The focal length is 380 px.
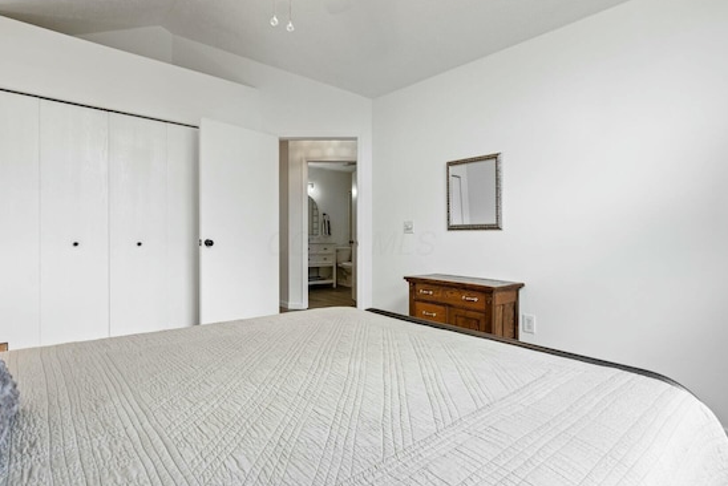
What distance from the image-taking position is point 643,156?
7.15ft

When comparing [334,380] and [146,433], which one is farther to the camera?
[334,380]

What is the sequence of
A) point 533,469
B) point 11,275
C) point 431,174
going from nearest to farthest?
point 533,469, point 11,275, point 431,174

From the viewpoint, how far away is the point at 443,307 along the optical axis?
9.05ft

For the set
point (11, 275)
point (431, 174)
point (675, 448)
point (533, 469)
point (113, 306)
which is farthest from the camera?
point (431, 174)

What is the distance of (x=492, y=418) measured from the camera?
2.42 ft

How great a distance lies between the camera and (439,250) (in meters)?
3.28

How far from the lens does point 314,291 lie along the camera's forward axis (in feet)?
22.3

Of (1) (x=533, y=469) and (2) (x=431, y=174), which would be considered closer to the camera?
(1) (x=533, y=469)

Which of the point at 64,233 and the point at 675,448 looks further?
the point at 64,233

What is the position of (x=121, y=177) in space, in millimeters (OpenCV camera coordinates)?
(-1830, -495, 2789)

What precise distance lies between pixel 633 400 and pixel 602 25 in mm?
2399

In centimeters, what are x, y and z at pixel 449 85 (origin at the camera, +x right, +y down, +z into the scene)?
(71, -132, 320)

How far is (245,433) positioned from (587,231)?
2.38 metres

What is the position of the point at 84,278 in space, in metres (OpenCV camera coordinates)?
(-2.00, 0.25, 2.63)

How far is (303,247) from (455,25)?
3432 mm

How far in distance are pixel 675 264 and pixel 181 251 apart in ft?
11.1

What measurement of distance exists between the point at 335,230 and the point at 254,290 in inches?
169

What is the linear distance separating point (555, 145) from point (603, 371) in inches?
75.2

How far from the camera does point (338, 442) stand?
2.12ft

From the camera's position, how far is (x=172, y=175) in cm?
307

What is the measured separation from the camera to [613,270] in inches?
90.2

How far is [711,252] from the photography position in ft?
6.45
